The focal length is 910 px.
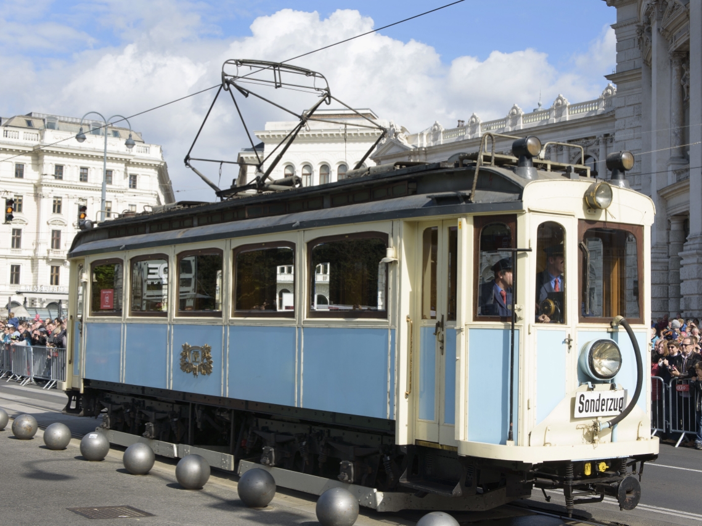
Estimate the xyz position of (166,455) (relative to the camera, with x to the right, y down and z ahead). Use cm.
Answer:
(-237, 247, 1168)

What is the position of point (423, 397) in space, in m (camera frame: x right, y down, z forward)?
(0.64, 1.19, 8.02)

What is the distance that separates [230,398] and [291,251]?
2.01 m

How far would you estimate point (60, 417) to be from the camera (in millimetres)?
17206

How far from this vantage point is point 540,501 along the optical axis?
31.6ft

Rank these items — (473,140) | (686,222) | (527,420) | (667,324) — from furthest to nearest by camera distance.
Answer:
(473,140), (686,222), (667,324), (527,420)

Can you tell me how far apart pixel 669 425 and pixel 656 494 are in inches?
212

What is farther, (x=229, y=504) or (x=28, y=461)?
(x=28, y=461)

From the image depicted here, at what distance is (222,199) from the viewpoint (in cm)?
1224

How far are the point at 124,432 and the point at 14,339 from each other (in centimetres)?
1764

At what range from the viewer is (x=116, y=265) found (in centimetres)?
1304

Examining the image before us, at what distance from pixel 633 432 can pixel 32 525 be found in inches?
209

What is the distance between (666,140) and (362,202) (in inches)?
979

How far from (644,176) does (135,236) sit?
24258 millimetres

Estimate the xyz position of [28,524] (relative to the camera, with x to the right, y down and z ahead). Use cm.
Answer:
(-284, 230, 799)

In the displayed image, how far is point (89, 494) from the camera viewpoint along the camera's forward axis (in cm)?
958

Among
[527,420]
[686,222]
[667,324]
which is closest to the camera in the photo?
[527,420]

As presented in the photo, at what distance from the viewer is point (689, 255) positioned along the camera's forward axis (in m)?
26.7

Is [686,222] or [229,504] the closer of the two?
[229,504]

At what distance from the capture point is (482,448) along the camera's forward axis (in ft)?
24.1

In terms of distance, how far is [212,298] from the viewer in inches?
426

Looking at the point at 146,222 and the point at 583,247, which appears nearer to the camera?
the point at 583,247

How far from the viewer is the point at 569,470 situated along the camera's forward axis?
7426 millimetres
